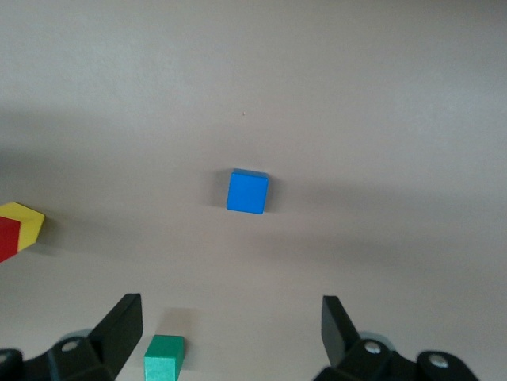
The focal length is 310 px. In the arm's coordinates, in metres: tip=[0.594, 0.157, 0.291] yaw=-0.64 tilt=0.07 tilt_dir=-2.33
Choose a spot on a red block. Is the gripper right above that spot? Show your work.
Red block: pixel (9, 226)
Where the gripper would land: (247, 203)
Error right in the picture ≈ -0.304 m
Error up in the picture ≈ -0.024 m
Picture right, in the arm's axes = (cos(yaw), sin(yaw)) = (cos(-0.64), sin(-0.64)) = (0.802, -0.597)
Picture up, in the arm's axes = (-sin(yaw), cos(yaw)) = (0.597, 0.802)
Move = error right · picture right + error up · picture up = -0.304 · (0.802, -0.597) + (-0.024) · (0.597, 0.802) = (-0.258, 0.162) m
New position = tip + move = (0.594, 0.157) + (-0.258, 0.162) = (0.336, 0.319) m
Distance to move = √((-0.258)² + 0.162²) = 0.305 m
Lined up (within 0.02 m)? 0.305 ≥ 0.02, so no
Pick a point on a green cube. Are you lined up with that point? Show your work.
Green cube: pixel (164, 355)
Where the gripper would land: (247, 203)
Error right in the picture ≈ -0.129 m
Error up in the picture ≈ -0.238 m
Picture right, in the arm's axes = (cos(yaw), sin(yaw)) = (cos(-0.64), sin(-0.64)) = (0.802, -0.597)
Picture up, in the arm's axes = (-sin(yaw), cos(yaw)) = (0.597, 0.802)
Move = error right · picture right + error up · picture up = -0.129 · (0.802, -0.597) + (-0.238) · (0.597, 0.802) = (-0.246, -0.114) m
New position = tip + move = (0.594, 0.157) + (-0.246, -0.114) = (0.348, 0.043) m
Distance to move = √((-0.246)² + (-0.114)²) = 0.271 m
Lined up (within 0.02 m)? 0.271 ≥ 0.02, so no
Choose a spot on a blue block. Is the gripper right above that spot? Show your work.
Blue block: pixel (249, 184)
Where the gripper would land: (247, 203)
Error right in the picture ≈ 0.004 m
Error up in the picture ≈ 0.025 m
Picture right, in the arm's axes = (cos(yaw), sin(yaw)) = (cos(-0.64), sin(-0.64)) = (0.802, -0.597)
Picture up, in the arm's axes = (-sin(yaw), cos(yaw)) = (0.597, 0.802)
Move = error right · picture right + error up · picture up = 0.004 · (0.802, -0.597) + 0.025 · (0.597, 0.802) = (0.018, 0.018) m
New position = tip + move = (0.594, 0.157) + (0.018, 0.018) = (0.612, 0.175) m
Distance to move = √(0.018² + 0.018²) = 0.025 m
Lined up (within 0.02 m)? 0.025 ≥ 0.02, so no
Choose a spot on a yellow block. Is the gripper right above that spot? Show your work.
Yellow block: pixel (30, 218)
Where the gripper would land: (247, 203)
Error right in the picture ≈ -0.308 m
Error up in the picture ≈ -0.025 m
Picture right, in the arm's axes = (cos(yaw), sin(yaw)) = (cos(-0.64), sin(-0.64)) = (0.802, -0.597)
Picture up, in the arm's axes = (-sin(yaw), cos(yaw)) = (0.597, 0.802)
Move = error right · picture right + error up · picture up = -0.308 · (0.802, -0.597) + (-0.025) · (0.597, 0.802) = (-0.262, 0.164) m
New position = tip + move = (0.594, 0.157) + (-0.262, 0.164) = (0.332, 0.321) m
Distance to move = √((-0.262)² + 0.164²) = 0.309 m
Lined up (within 0.02 m)? 0.309 ≥ 0.02, so no
